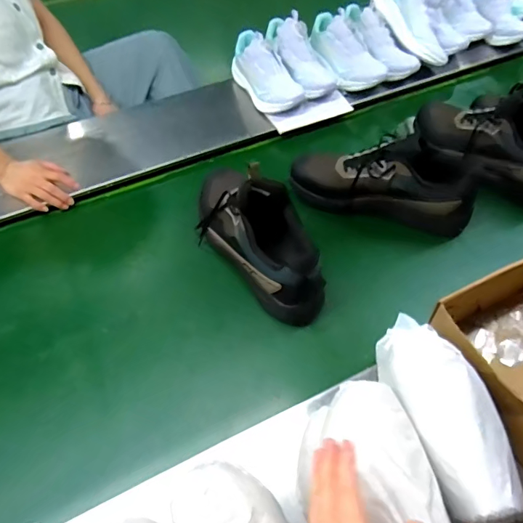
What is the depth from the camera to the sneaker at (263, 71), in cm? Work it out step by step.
Edges: (239, 34), (294, 107)
Real size across the view ≈ 20.8 cm
Size in pixels = √((294 − 239)² + (107 − 34)²) = 91 px
Focal length ≈ 430 px
Depth = focal length × real size ÷ size in pixels = 430 × 20.8 ÷ 91 = 98.3 cm
